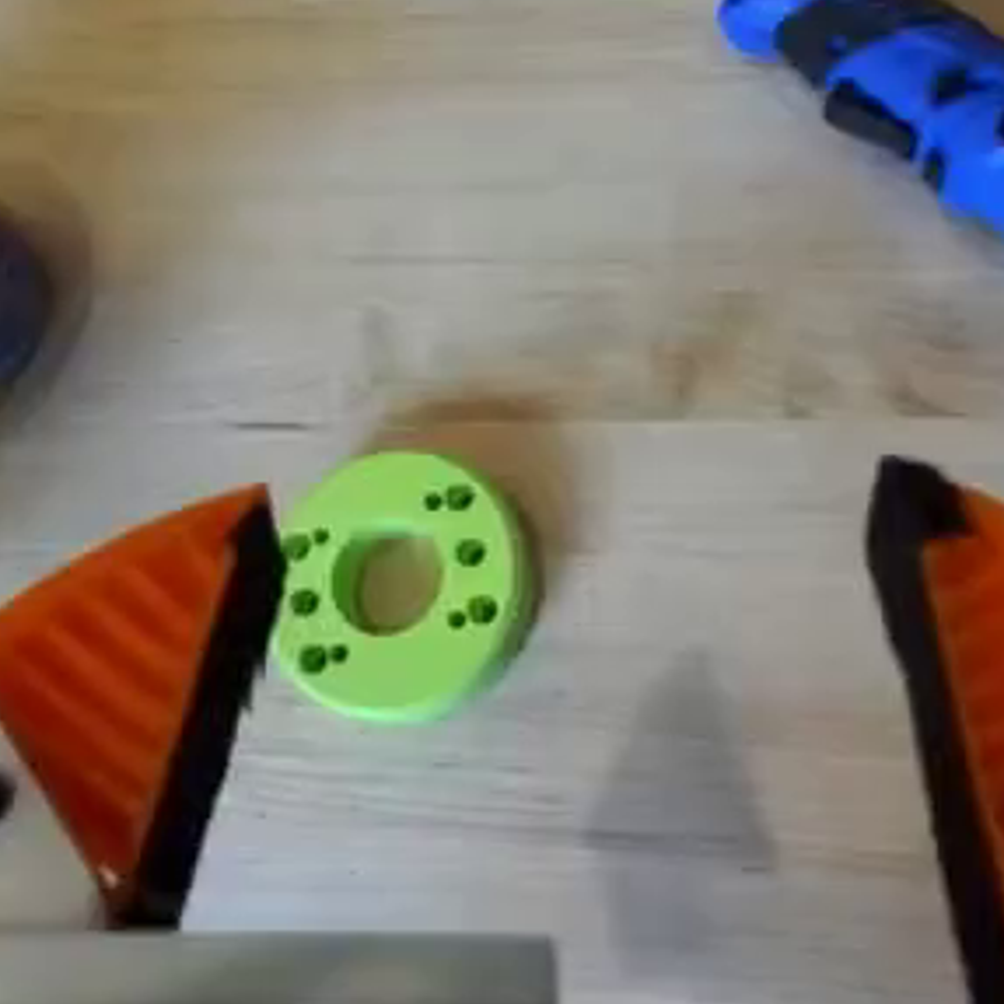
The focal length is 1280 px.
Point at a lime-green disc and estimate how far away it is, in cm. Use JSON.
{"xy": [390, 676], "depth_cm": 40.8}
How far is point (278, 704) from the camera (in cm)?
43.6
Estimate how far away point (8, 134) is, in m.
0.562
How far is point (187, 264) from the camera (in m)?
0.512
